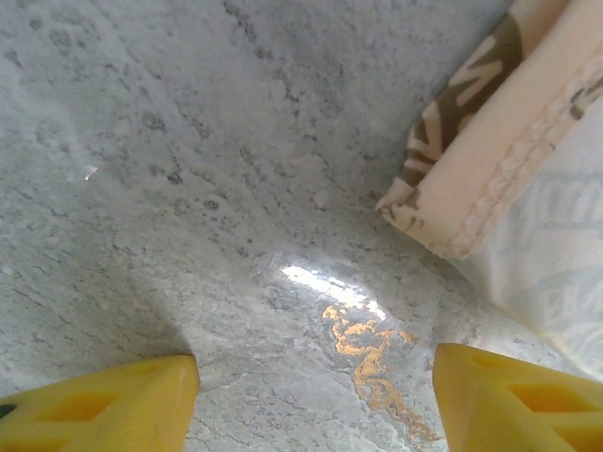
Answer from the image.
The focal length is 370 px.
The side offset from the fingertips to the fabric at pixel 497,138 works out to 30 mm right.
